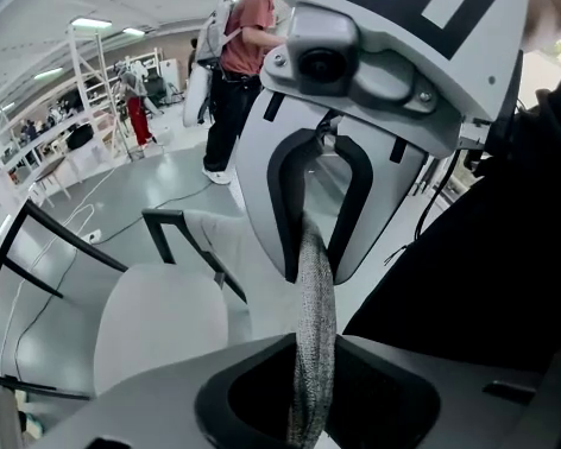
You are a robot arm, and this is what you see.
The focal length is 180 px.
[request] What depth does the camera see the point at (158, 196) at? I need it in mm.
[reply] 1454 mm.
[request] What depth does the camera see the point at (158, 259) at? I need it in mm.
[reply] 1032 mm.
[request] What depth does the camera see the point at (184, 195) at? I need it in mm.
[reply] 1449 mm.
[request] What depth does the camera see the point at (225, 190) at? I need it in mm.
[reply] 1480 mm.
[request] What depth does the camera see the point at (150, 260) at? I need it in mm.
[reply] 1025 mm.
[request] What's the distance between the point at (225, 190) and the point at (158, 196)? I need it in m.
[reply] 0.602 m.
